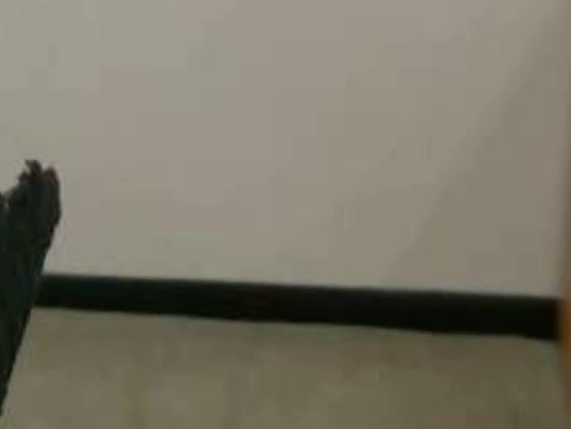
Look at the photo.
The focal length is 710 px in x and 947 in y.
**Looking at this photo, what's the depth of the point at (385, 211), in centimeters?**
106.6

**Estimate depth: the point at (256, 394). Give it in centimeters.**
102.3

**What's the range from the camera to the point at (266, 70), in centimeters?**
103.2

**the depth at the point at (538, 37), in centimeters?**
95.7

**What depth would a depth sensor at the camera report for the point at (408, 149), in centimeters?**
103.3

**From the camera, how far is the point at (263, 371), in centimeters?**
106.2

